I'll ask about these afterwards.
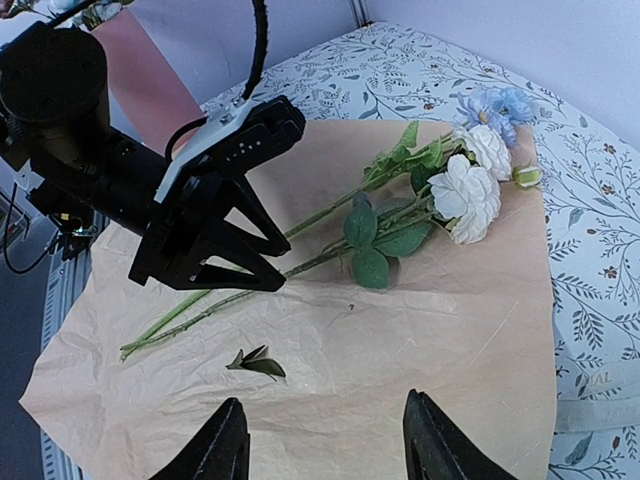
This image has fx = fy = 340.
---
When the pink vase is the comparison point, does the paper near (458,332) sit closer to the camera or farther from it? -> closer
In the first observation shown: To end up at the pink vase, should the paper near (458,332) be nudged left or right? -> left
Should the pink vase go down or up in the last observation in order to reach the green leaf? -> down
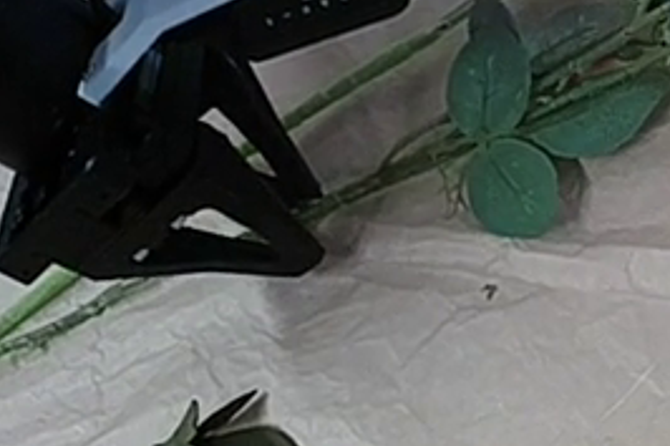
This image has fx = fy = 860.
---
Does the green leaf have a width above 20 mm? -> yes
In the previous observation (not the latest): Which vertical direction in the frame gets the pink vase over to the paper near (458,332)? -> down
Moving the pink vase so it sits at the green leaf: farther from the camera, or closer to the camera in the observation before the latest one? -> closer
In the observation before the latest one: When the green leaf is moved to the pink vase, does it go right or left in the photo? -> left
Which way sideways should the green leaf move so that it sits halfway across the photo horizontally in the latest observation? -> left
